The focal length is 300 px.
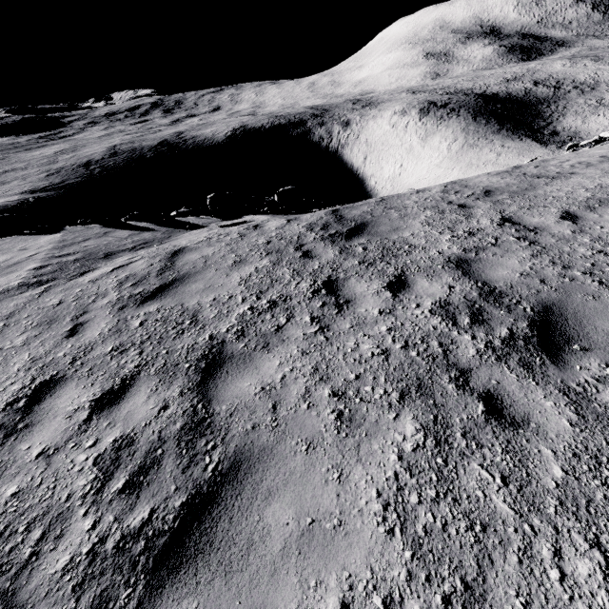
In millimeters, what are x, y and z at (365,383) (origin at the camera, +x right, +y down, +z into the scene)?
(659, 843, 3270)

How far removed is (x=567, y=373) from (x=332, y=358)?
7.80 feet

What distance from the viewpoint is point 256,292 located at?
506cm

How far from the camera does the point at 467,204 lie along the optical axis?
7.29 meters

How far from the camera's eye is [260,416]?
3.09 m

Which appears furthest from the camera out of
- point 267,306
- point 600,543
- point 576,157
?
point 576,157

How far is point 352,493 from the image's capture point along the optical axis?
94.8 inches

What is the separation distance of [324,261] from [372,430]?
3.49 meters

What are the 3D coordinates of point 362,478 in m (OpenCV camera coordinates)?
(0.47, 1.42, 2.49)

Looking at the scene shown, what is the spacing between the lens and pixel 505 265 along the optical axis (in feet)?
15.8

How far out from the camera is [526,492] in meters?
2.27

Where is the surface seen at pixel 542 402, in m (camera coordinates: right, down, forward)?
(2.22, 0.92, 2.83)

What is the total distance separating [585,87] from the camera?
246 feet

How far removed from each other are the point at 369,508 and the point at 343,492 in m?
0.23

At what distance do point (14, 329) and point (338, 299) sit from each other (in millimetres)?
5347

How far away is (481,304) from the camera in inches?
161

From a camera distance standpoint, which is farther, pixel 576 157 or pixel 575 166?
pixel 576 157

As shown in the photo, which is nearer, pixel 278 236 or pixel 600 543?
pixel 600 543

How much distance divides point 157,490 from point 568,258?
245 inches

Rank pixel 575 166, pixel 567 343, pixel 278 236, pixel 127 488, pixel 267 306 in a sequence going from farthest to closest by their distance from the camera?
pixel 575 166
pixel 278 236
pixel 267 306
pixel 567 343
pixel 127 488

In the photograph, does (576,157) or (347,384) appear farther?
(576,157)

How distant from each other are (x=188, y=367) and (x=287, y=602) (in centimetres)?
254

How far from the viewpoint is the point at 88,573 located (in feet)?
7.20
